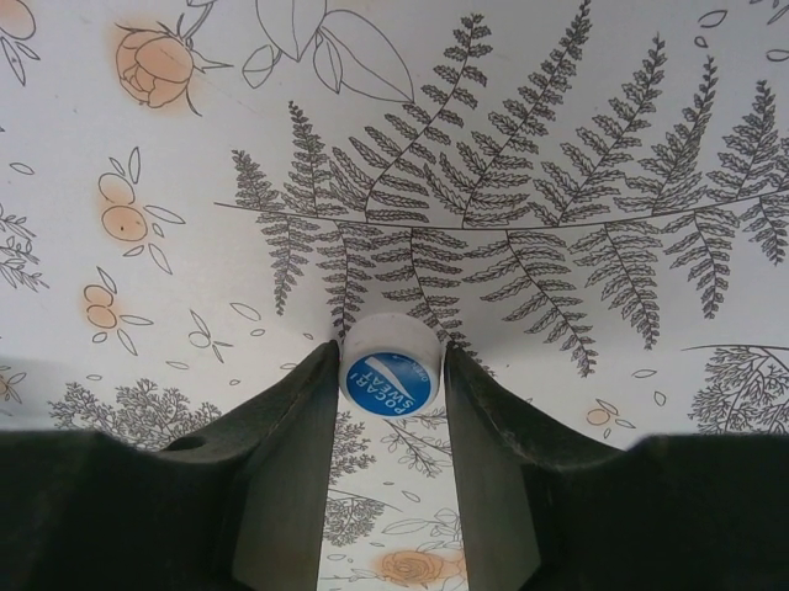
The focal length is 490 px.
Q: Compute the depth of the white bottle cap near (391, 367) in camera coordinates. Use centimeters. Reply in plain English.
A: I'd say 13.6 cm.
